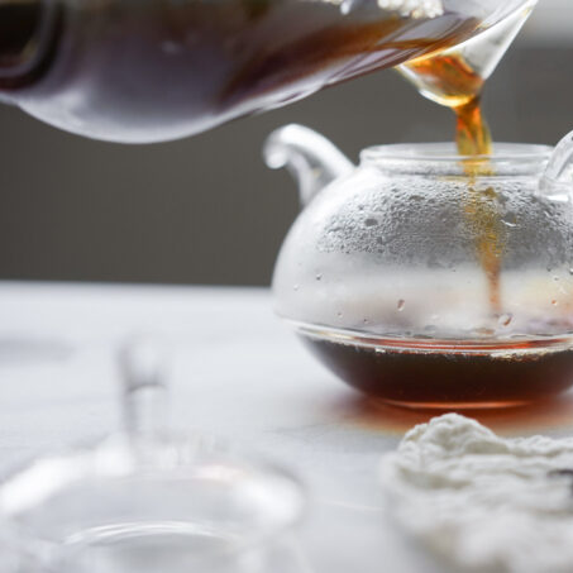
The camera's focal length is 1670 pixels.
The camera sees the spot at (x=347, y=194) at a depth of 69.8cm.
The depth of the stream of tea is 71.1cm.
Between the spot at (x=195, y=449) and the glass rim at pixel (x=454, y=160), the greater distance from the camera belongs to the glass rim at pixel (x=454, y=160).
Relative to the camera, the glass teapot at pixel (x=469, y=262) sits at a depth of 65.6cm.
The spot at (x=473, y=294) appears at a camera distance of 65.2cm.
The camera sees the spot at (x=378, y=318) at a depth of 65.6cm.
